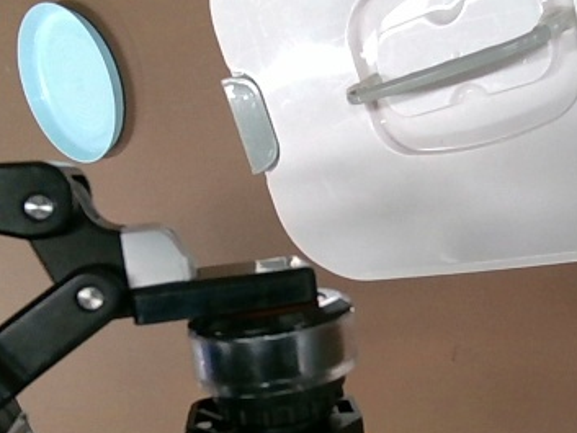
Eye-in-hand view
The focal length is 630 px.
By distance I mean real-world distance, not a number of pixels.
The vector from the spot at (484, 260) to the spot at (342, 335) has a length of 255 mm.
The scene depth at the spot at (5, 89) is 937 mm.
From the lens, the spot at (342, 335) is about 119 mm away.
Of the spot at (283, 115) and the spot at (4, 368), the one in front from the camera's view is the spot at (4, 368).
